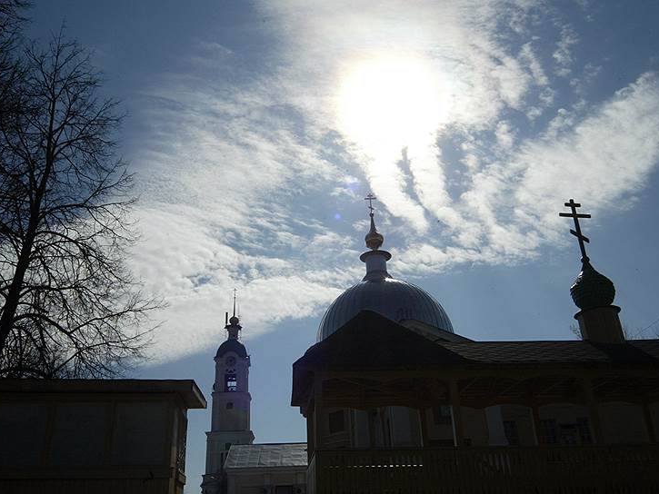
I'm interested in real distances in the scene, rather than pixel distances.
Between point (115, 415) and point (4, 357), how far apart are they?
2913 millimetres

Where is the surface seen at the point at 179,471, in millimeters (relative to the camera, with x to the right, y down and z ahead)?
(-3232, 4847, 12618)

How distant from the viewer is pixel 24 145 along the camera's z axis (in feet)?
38.8

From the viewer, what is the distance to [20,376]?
12.2m

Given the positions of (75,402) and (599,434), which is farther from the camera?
(599,434)

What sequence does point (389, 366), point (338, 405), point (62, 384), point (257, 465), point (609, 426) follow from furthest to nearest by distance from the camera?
1. point (257, 465)
2. point (609, 426)
3. point (338, 405)
4. point (389, 366)
5. point (62, 384)

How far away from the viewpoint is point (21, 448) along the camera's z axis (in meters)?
11.0

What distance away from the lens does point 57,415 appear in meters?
11.3

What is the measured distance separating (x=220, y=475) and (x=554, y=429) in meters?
37.1

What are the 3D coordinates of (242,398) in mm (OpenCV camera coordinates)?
(-9644, 16697, 64994)

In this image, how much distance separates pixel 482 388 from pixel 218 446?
5005cm

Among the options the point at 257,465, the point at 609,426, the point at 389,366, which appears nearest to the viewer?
the point at 389,366

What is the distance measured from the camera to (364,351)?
15.6 metres

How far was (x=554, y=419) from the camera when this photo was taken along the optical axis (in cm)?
2282

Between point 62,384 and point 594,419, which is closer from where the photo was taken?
point 62,384

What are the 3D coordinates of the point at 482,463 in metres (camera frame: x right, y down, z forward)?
(3.61, 5.15, 14.33)

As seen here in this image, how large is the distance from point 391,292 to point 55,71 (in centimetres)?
2650

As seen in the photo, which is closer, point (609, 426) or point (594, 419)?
point (594, 419)

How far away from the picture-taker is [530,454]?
14.7m

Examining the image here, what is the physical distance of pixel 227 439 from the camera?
6280 centimetres

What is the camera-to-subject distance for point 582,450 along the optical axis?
15030 mm

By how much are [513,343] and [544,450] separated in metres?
6.06

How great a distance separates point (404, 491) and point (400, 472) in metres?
0.42
